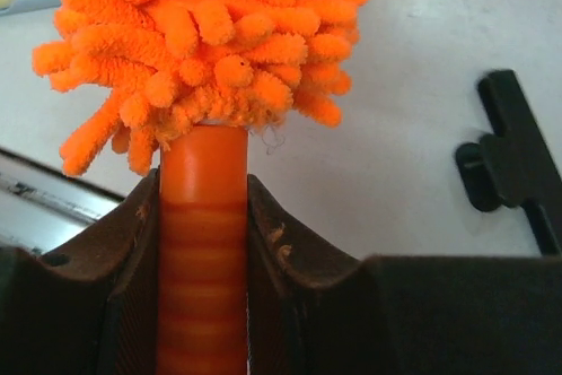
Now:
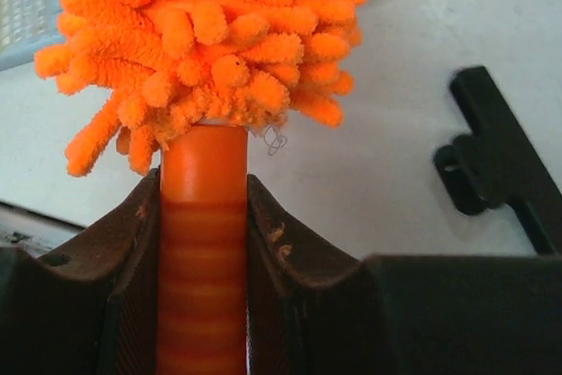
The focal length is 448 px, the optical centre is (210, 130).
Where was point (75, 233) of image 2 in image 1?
[83, 190]
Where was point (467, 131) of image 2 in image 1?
[490, 131]
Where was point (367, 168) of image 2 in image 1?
[388, 156]
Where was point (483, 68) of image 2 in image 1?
[511, 71]
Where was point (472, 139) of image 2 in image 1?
[495, 138]
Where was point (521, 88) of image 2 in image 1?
[545, 96]
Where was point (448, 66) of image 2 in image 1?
[477, 66]
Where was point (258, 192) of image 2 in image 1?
on the gripper
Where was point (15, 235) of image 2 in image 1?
[18, 186]
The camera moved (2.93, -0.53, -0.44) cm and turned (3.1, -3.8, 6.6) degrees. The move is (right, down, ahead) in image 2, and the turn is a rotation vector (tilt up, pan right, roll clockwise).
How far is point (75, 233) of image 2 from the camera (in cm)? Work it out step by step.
Match in image 1: (83, 190)
Lens distortion: small
With the camera's turn undone = (83, 190) rotated by (-3.1, 3.8, -6.6) degrees = (122, 226)
Parallax in x = 122 - 75 = 47 px
Pixels from centre = 122 - 210 = -88 px
Depth = (focal length * move right - pixels from centre * move ahead) / parallax = (448 * 2.93 - (-88) * (-0.44)) / 47 = (1312.64 - 38.72) / 47 = 1273.92 / 47 = 27.1 cm
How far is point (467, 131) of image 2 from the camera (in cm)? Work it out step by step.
Match in image 1: (490, 131)
Lens distortion: small
With the camera's turn undone = (490, 131) rotated by (-3.1, 3.8, -6.6) degrees = (533, 120)
Parallax in x = 533 - 467 = 66 px
Pixels from centre = 533 - 210 = 323 px
Depth = (focal length * move right - pixels from centre * move ahead) / parallax = (448 * 2.93 - 323 * (-0.44)) / 66 = (1312.64 - (-142.12)) / 66 = 1454.76 / 66 = 22.0 cm
